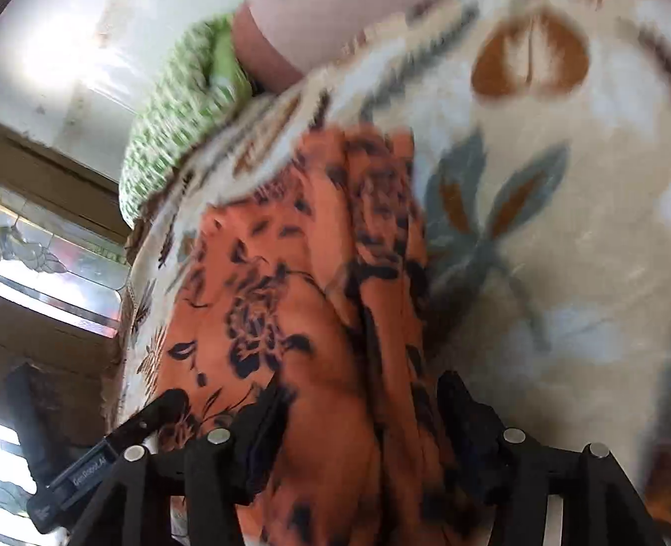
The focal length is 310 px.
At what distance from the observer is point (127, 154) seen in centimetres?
60.8

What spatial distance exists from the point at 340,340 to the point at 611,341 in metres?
0.11

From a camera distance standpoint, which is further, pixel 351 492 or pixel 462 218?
pixel 462 218

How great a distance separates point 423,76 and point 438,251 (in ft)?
0.64

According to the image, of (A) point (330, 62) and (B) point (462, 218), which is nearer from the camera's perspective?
(B) point (462, 218)

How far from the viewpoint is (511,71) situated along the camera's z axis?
0.555 ft

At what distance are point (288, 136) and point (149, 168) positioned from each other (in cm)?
42.1

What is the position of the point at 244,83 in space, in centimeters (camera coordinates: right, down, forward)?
(-18.3, -36.8, 49.2)

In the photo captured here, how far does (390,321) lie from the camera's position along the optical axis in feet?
0.31

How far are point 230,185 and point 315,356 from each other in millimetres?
391

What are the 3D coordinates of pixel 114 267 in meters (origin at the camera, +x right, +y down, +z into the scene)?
(-0.856, -0.040, 0.958)

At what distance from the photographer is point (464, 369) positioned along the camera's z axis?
0.395ft

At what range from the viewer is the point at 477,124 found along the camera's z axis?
0.558 feet

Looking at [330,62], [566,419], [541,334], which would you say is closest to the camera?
[566,419]

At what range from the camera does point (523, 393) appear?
0.10 meters

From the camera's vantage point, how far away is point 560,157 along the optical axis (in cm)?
12.4

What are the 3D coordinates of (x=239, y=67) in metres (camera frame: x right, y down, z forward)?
(-0.200, -0.411, 0.491)

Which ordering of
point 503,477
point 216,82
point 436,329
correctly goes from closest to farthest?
point 503,477
point 436,329
point 216,82

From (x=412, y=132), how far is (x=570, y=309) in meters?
0.17

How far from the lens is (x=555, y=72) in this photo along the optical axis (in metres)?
0.14

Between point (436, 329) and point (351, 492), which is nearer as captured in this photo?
point (351, 492)

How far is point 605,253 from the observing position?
9.3cm

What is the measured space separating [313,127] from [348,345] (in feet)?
0.98
